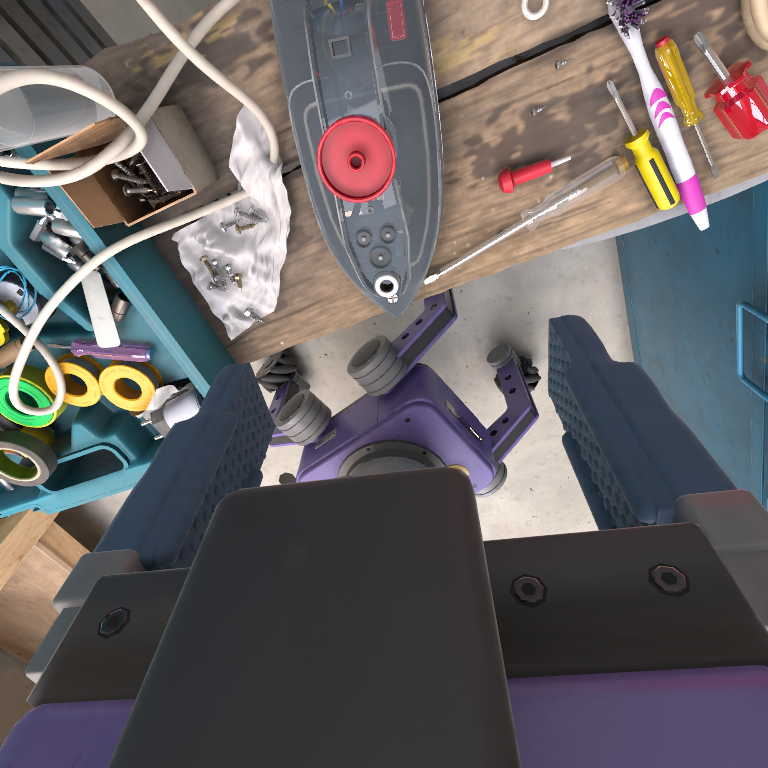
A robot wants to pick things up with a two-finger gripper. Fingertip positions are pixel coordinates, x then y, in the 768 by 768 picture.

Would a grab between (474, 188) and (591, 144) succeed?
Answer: Yes

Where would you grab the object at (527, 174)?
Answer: [[491, 207], [565, 130]]

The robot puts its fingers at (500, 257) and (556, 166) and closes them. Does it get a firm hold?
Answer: No

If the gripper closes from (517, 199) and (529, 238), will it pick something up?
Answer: Yes

